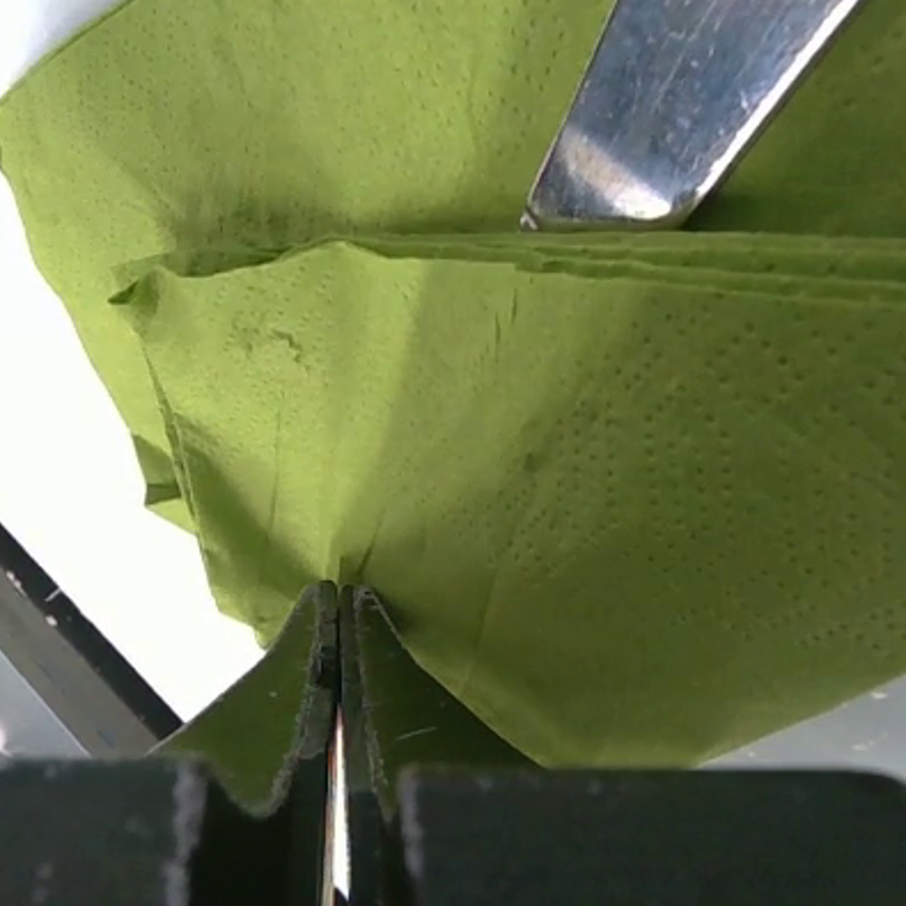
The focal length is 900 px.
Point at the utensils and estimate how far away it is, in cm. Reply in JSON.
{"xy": [700, 56], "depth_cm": 7.3}
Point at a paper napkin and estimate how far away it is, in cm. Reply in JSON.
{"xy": [521, 400], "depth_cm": 9.7}
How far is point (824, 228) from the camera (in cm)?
7.3
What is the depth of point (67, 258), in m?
0.168
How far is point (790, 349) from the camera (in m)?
0.074
